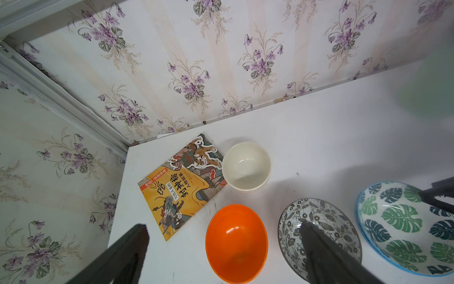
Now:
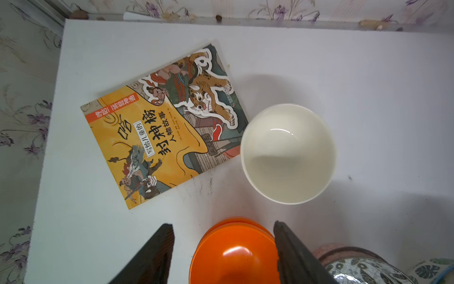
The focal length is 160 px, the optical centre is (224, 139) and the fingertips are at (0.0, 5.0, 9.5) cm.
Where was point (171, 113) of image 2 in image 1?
[186, 171]
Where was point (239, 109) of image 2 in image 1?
[222, 158]
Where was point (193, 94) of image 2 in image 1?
[196, 158]
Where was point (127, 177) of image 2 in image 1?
[163, 218]
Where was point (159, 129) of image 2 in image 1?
[180, 182]
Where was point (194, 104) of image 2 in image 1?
[197, 163]
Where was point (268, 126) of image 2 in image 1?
[236, 159]
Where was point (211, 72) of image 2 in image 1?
[204, 145]
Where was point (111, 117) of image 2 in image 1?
[153, 184]
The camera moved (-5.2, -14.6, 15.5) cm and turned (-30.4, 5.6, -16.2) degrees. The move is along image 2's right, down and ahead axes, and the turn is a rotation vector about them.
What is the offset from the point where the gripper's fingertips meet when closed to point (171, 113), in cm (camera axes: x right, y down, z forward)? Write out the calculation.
Match in image 1: (186, 171)
Lens distortion: small, but non-square pixels can throw off triangulation
Estimated depth ≈ 25.7 cm
Right of the camera = (x - centre x) · depth / focal length = (171 - 224) · 25.7 / 160 = -8.5 cm
Down from the camera = (y - centre y) · depth / focal length = (113 - 139) · 25.7 / 160 = -4.2 cm
From the fingertips = (right, down, depth) - fingertips = (-8.5, -4.2, 25.7) - (0.0, 5.0, 9.5) = (-8.5, -9.2, 16.2) cm
Between the fingers? no
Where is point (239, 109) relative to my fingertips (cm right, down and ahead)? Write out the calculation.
Match in image 1: (222, 158)
Lens distortion: small, but non-square pixels can throw off triangulation
Estimated depth ≈ 25.5 cm
Right of the camera ≈ 2.4 cm
Down from the camera ≈ -4.6 cm
From the fingertips = (right, down, depth) - fingertips = (2.4, -4.6, 25.5) - (0.0, 5.0, 9.5) = (2.4, -9.6, 16.0) cm
Between the fingers? no
